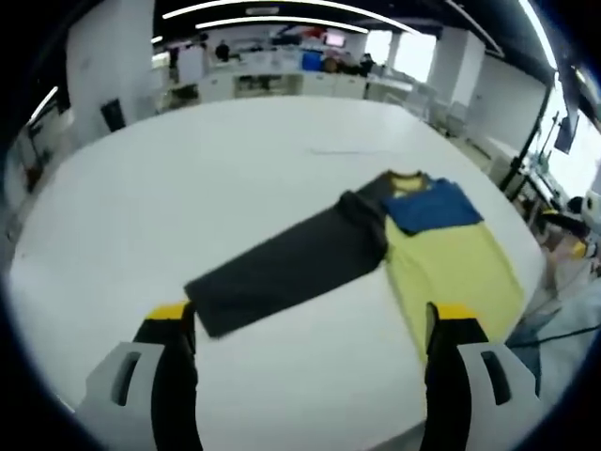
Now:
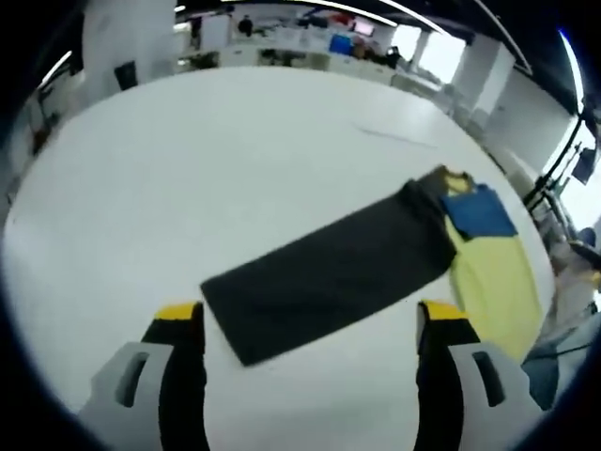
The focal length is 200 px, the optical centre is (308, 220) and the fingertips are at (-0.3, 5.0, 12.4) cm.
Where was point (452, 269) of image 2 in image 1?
[387, 263]
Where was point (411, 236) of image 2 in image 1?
[348, 239]
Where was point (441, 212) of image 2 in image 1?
[380, 215]
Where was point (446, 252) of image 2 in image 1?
[377, 250]
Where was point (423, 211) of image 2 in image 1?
[359, 218]
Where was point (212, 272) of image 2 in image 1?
[193, 278]
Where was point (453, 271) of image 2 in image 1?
[388, 265]
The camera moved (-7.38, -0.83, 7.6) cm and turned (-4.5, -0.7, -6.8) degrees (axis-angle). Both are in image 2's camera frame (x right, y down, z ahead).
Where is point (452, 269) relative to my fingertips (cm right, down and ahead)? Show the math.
In image 1: (387, 263)
Lens distortion: too large to triangulate
Depth ≈ 21.2 cm
Right of the camera ≈ 19.3 cm
Down from the camera ≈ 6.6 cm
From the fingertips = (right, down, depth) - fingertips = (19.3, 6.6, 21.2) - (-0.3, 5.0, 12.4) = (19.6, 1.6, 8.8) cm
Between the fingers? no
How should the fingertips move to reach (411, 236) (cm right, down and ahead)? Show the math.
In image 1: (348, 239)
Lens distortion: too large to triangulate
Depth ≈ 23.6 cm
Right of the camera ≈ 13.5 cm
Down from the camera ≈ 2.1 cm
From the fingertips = (right, down, depth) - fingertips = (13.5, 2.1, 23.6) - (-0.3, 5.0, 12.4) = (13.8, -2.9, 11.2) cm
Between the fingers? no
